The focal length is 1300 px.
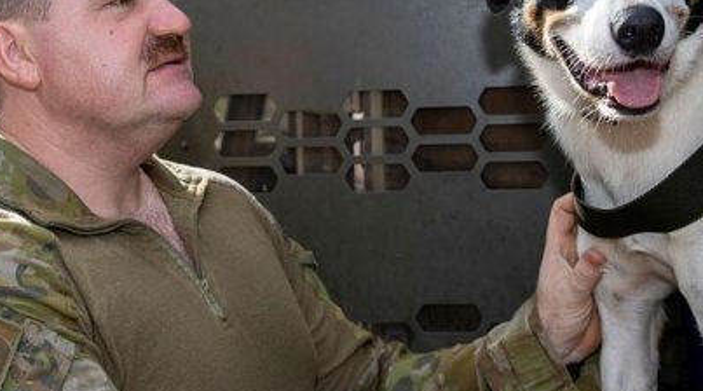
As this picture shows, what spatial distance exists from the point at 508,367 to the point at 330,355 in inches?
13.7

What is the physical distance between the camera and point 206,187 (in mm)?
2324

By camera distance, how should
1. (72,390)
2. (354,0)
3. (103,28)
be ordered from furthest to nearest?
(354,0)
(103,28)
(72,390)

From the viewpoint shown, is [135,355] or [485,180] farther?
[485,180]

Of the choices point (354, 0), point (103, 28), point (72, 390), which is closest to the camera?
point (72, 390)

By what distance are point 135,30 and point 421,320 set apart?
1038 millimetres

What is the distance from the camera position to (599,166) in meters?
2.34

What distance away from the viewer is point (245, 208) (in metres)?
2.36

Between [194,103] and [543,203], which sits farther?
[543,203]

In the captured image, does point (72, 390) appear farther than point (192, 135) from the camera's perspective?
No

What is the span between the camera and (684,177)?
2.19 meters

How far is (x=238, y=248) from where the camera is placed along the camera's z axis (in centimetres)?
223

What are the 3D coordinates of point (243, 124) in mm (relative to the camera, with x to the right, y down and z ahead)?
(-234, -153, 2826)

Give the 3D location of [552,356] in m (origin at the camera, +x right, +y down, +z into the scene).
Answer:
(0.35, 0.28, 2.28)

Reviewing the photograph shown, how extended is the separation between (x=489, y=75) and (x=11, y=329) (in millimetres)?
1304

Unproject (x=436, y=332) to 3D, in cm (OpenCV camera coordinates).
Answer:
(18, 29, 278)

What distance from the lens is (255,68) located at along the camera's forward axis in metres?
2.75

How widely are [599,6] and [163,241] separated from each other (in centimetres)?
82

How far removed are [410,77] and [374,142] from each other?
6.6 inches

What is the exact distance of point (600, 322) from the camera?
8.14ft

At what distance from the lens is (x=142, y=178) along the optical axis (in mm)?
2270

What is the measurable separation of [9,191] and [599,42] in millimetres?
975

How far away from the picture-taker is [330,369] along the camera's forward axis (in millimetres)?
2410
